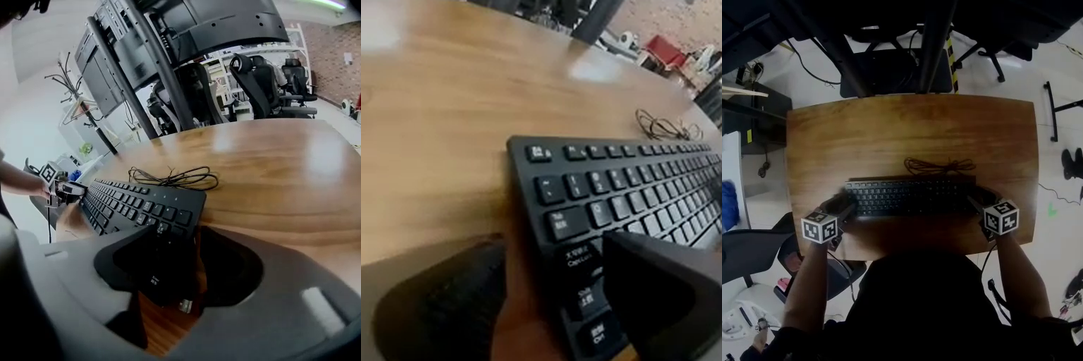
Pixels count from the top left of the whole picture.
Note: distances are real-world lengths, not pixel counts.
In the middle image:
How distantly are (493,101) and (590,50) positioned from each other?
0.30 m

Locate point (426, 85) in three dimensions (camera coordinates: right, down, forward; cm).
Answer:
(-9.3, -7.1, 15.6)

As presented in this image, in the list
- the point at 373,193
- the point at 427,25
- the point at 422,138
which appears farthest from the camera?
the point at 427,25

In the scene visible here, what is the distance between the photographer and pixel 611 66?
1.256 ft

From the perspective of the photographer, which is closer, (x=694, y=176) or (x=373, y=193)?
(x=373, y=193)

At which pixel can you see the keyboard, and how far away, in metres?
(631,191), 0.151 metres

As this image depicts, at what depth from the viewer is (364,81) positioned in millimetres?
129

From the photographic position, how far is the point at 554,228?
12.0cm

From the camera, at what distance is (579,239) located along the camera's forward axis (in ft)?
0.41

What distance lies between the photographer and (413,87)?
14.9 cm

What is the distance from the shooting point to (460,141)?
149 mm

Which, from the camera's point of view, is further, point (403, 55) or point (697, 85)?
point (697, 85)

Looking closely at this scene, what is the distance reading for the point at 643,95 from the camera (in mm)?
374

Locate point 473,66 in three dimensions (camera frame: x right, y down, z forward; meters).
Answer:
(-0.069, -0.108, 0.193)

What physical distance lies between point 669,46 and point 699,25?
0.84 meters

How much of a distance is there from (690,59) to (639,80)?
136.50 inches

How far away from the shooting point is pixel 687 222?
0.487 feet

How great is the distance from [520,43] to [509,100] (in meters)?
0.13
